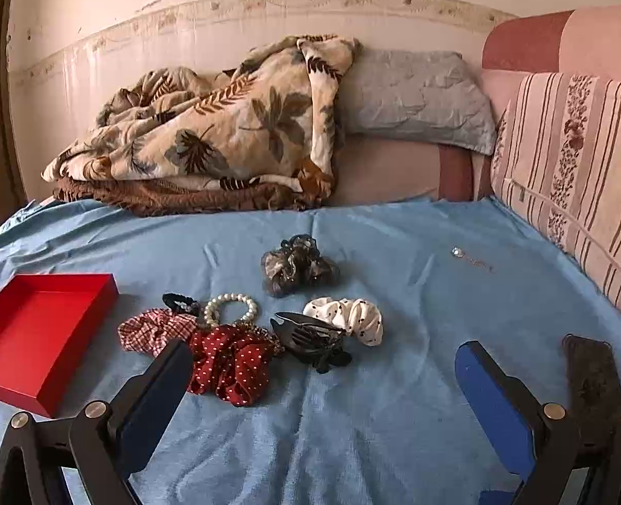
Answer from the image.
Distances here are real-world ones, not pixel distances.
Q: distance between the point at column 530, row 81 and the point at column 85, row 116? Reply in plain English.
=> The distance is about 138.1 centimetres.
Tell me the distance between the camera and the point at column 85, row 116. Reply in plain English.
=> 88.6 centimetres or so.
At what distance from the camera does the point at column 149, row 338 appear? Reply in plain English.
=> It's 30.5 centimetres away.
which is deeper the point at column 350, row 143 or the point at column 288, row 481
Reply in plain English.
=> That's the point at column 350, row 143.
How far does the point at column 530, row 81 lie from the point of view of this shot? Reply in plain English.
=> I'd estimate 47.4 centimetres.
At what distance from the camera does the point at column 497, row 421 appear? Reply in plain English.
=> Around 7.0 centimetres.
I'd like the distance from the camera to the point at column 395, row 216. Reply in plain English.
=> Somewhere near 61.6 centimetres.
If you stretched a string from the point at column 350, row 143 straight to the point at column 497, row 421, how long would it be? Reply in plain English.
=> About 65.8 centimetres, straight-line.
